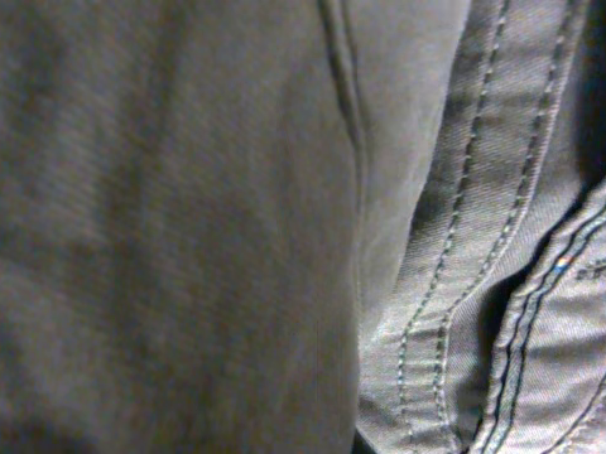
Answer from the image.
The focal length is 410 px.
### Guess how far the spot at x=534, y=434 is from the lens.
Approx. 0.134m.

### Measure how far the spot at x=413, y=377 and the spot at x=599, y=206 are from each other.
Approx. 0.065m.

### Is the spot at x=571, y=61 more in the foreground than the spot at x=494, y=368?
Yes.

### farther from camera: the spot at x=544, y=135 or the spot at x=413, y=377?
The spot at x=413, y=377.

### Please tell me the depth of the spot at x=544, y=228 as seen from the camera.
Approx. 0.105m.

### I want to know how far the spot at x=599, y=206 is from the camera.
Approx. 0.103m.

